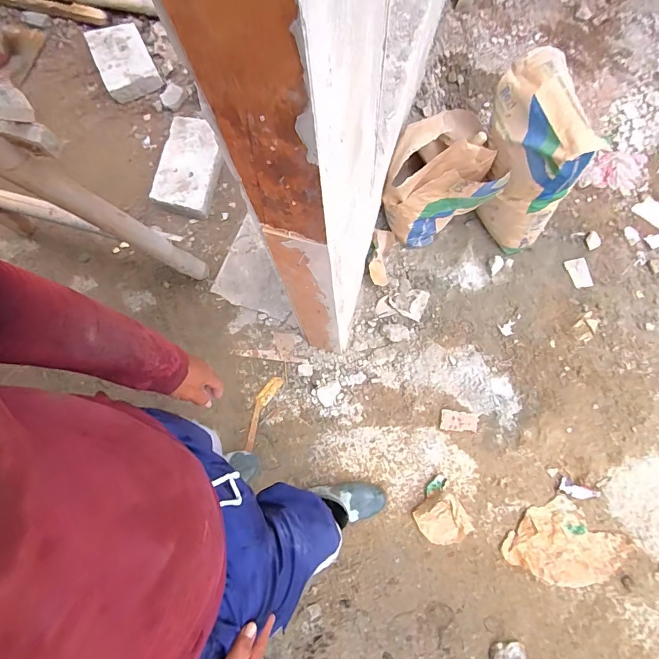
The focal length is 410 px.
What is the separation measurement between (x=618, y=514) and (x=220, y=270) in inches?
58.91

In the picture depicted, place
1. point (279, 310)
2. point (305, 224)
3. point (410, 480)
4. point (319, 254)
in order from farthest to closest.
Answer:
point (279, 310) → point (410, 480) → point (319, 254) → point (305, 224)

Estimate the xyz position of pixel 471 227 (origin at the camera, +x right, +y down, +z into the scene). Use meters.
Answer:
(0.516, -0.370, 1.490)

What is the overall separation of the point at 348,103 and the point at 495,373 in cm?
105.7

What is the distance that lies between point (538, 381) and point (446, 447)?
0.375m

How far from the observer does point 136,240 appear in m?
1.114

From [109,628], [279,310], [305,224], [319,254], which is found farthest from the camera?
[279,310]

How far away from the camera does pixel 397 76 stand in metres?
1.087

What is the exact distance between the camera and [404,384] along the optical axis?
1.319 meters

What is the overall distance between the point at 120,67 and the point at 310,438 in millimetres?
1581

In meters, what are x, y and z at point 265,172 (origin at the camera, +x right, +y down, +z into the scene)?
(-0.075, -0.184, 0.482)

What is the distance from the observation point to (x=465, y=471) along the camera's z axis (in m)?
1.264

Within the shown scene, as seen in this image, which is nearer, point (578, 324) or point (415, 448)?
point (415, 448)

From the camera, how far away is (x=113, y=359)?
0.489 metres

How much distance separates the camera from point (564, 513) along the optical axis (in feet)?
4.083

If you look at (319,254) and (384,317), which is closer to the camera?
(319,254)

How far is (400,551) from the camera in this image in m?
1.217

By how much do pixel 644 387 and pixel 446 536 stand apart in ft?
2.762

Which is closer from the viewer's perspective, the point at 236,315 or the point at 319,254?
the point at 319,254

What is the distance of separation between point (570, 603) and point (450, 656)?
38.1 cm

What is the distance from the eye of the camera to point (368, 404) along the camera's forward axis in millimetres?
1309

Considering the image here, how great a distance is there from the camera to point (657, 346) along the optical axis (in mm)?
1433

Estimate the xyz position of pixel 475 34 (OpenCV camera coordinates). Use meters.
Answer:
(0.611, -1.236, 1.723)
